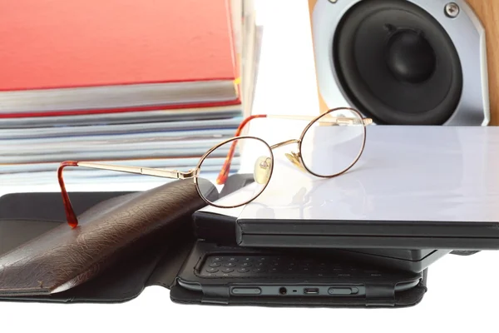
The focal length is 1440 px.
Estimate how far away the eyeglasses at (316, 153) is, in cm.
91.0
